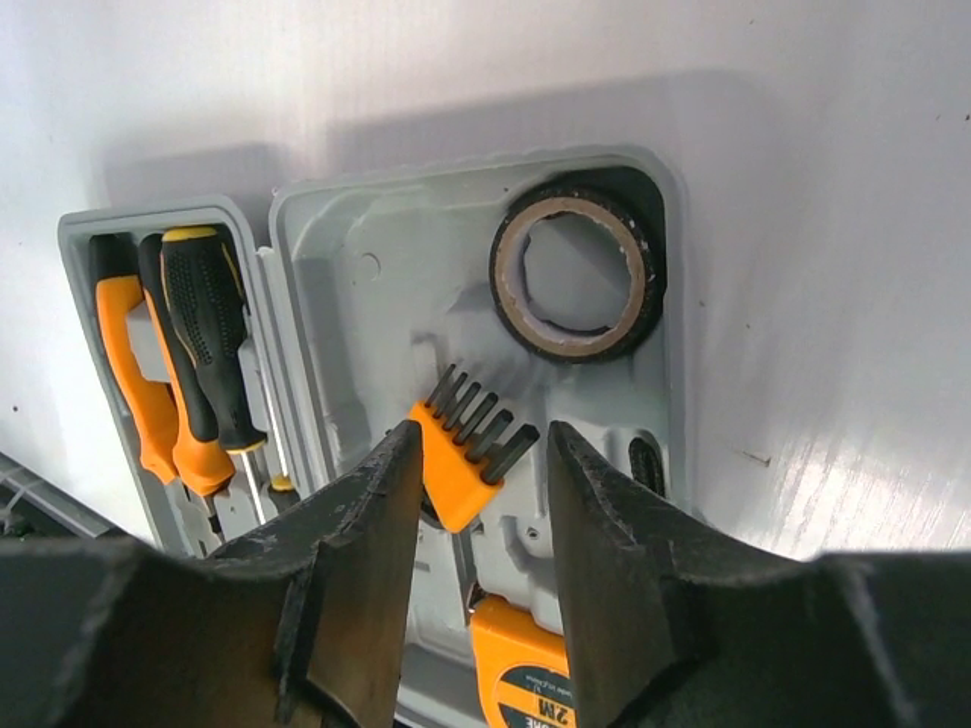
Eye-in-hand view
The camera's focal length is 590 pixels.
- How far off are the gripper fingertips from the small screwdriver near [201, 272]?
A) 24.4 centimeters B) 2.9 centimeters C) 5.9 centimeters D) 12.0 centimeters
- D
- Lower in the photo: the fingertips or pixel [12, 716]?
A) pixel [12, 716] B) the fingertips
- A
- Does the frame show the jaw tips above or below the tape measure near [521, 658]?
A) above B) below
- A
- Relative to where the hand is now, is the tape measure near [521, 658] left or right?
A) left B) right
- B
